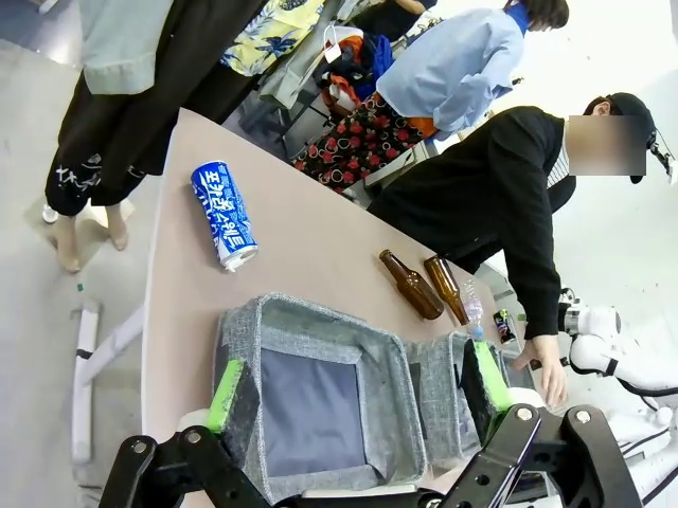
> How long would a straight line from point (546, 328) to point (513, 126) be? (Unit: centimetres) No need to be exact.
about 49cm
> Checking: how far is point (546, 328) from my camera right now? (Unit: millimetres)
about 745mm
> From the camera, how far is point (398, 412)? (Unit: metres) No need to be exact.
about 0.54m
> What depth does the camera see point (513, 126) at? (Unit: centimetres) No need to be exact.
about 84cm
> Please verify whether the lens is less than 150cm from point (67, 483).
yes
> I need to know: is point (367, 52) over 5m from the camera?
no
